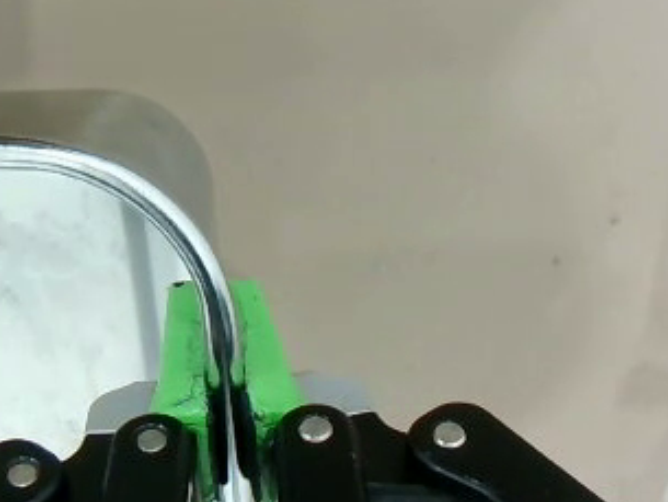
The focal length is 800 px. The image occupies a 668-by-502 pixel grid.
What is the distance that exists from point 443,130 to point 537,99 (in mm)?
33

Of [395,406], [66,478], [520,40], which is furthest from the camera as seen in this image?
[395,406]

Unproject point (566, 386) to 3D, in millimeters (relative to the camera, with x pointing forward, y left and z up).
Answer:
(304, -92, -55)

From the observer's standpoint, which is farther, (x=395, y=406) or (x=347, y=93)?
(x=395, y=406)

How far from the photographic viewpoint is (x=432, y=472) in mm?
102

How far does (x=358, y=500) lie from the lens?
0.10m

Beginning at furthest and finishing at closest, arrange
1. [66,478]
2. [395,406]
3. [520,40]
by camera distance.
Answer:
[395,406], [520,40], [66,478]

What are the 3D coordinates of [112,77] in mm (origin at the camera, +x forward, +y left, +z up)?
(243, 71, 55)

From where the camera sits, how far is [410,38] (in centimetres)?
24.2

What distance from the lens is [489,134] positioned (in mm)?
258

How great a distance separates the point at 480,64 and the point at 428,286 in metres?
0.08

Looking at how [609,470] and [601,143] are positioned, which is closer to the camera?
[601,143]

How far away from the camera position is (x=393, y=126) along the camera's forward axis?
0.26 meters

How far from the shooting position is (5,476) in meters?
0.10

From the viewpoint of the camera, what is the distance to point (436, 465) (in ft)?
0.33

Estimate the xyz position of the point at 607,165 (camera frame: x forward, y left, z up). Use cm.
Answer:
(26.5, -9.5, 2.8)

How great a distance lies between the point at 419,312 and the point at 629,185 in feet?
0.29

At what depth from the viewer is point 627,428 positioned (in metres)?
0.32

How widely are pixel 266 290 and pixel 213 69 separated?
81mm

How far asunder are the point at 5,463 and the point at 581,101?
0.22 meters

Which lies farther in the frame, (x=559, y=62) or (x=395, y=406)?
(x=395, y=406)

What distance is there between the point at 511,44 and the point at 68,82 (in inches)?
5.66

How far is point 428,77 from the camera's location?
248 mm
